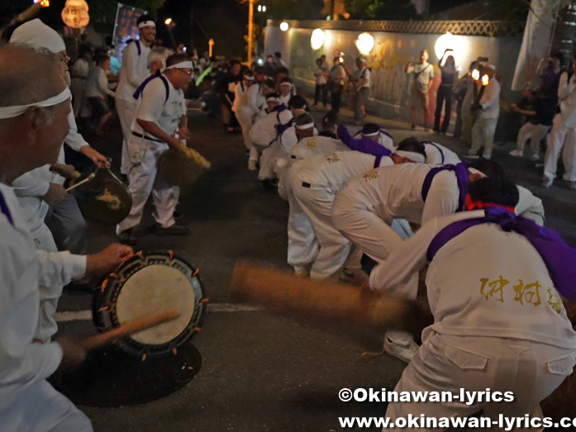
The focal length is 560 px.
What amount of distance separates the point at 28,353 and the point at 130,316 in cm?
171

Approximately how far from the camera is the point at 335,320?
4517mm

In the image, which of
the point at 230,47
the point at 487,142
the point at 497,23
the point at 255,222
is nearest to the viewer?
the point at 255,222

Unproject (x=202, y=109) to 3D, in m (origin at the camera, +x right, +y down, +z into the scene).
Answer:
(-2.90, -3.63, 18.97)

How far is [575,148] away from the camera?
32.1ft

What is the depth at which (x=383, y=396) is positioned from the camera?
3.64 m

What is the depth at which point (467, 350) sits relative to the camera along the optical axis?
2.26 m

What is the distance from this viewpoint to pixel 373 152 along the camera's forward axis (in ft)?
17.3

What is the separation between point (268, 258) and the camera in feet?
19.9

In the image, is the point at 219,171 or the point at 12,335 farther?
the point at 219,171

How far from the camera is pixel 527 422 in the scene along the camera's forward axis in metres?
2.40

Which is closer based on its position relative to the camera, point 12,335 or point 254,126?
point 12,335

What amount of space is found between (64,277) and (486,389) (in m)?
1.70

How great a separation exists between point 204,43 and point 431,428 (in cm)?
4256

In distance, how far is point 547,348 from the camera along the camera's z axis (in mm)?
2250

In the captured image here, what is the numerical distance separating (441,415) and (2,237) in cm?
185

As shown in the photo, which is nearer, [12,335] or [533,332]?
[12,335]

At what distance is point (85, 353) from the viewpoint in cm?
185

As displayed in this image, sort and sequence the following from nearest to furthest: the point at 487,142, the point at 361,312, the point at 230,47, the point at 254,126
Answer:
the point at 361,312
the point at 254,126
the point at 487,142
the point at 230,47

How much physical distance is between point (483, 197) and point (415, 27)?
17.2 m

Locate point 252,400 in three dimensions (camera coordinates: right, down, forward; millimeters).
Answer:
(-222, 1151, 3497)

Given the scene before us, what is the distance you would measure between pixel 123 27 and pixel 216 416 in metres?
13.6

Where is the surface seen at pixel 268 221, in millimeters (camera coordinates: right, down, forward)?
(-261, 76, 7340)
